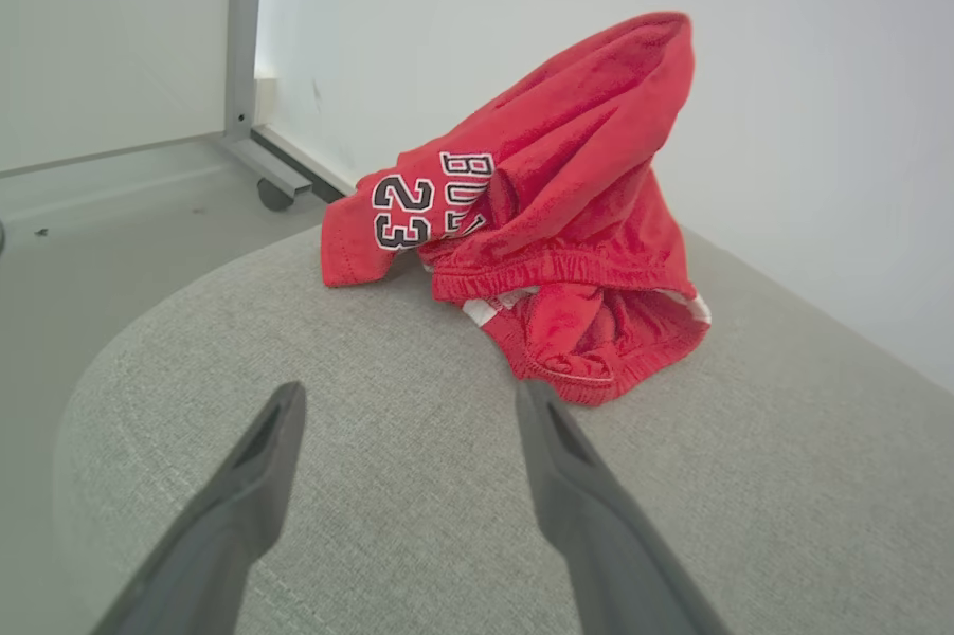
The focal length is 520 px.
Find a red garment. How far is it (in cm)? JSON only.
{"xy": [526, 206], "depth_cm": 24.4}
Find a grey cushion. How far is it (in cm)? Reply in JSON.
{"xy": [869, 524], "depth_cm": 25.7}
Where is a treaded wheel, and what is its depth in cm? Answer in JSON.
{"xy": [276, 201], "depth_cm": 98.4}
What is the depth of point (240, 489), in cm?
8.2
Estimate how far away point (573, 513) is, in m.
0.08
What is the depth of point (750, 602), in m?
0.22
